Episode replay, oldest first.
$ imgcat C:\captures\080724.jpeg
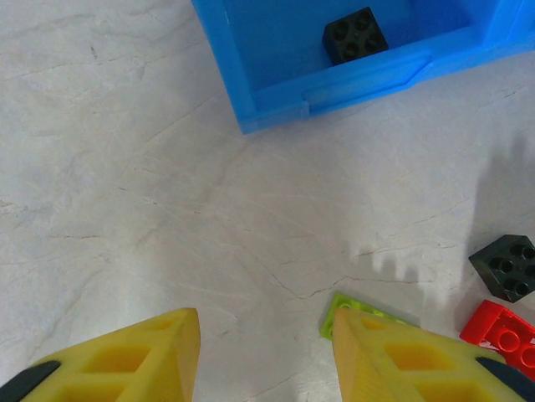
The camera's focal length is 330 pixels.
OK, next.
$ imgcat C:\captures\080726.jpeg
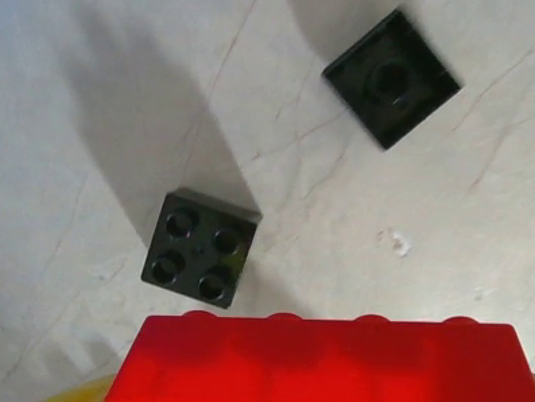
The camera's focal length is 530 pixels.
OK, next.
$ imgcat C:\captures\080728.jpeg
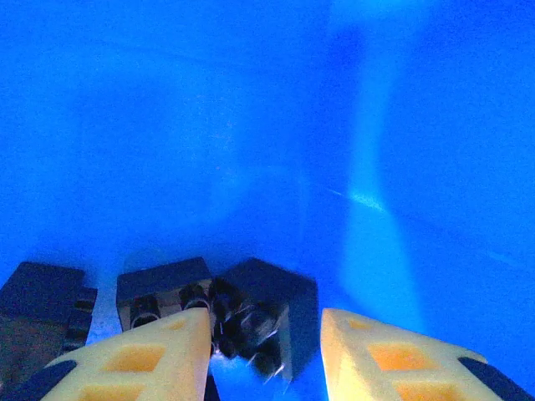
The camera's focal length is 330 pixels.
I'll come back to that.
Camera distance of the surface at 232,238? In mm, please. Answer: 131
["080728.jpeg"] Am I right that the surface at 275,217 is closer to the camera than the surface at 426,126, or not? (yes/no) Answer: No
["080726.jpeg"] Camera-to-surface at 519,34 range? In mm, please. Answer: 176
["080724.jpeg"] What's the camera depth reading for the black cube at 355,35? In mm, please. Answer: 215
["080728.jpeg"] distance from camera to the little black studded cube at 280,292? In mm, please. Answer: 108
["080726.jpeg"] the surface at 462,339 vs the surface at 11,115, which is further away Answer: surface at 11,115
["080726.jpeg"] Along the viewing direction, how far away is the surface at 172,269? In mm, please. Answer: 176
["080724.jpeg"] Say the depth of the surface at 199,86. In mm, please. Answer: 244
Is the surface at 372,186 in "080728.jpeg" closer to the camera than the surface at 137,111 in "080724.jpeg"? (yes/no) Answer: Yes
